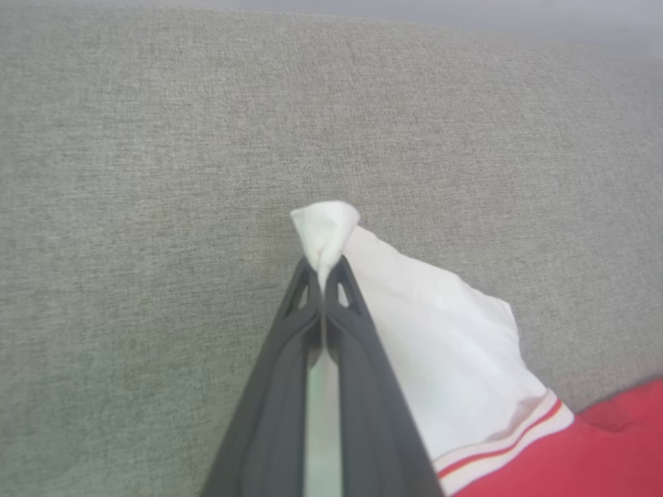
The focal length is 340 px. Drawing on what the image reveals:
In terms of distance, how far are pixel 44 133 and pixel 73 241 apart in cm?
5.3

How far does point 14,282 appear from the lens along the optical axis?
0.131m

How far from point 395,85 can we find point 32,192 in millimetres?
186

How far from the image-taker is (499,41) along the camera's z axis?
225 millimetres

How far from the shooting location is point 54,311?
13.2 centimetres

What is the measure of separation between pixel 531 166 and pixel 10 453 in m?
0.281

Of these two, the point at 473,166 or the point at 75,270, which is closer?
the point at 75,270

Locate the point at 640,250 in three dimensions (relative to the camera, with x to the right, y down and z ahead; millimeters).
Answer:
(199, 1, 206)

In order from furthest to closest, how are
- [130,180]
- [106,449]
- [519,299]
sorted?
[519,299], [130,180], [106,449]

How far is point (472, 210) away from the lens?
182mm

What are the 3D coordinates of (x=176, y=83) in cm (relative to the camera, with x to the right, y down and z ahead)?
(-7.7, -8.3, 16.6)

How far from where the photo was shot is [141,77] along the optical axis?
163 millimetres

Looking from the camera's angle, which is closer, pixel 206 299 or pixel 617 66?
pixel 206 299

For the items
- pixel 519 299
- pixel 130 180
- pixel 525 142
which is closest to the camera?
pixel 130 180

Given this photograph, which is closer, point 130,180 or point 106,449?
point 106,449

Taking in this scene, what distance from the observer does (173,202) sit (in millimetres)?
150

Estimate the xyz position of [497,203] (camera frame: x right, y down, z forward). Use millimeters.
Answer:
(94, -25, 187)

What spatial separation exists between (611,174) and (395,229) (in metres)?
0.168

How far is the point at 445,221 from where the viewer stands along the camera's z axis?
0.177 m

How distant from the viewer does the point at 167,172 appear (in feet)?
0.502

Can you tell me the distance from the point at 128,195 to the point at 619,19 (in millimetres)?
573

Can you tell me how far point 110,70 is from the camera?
0.161 meters

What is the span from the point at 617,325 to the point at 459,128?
148 millimetres
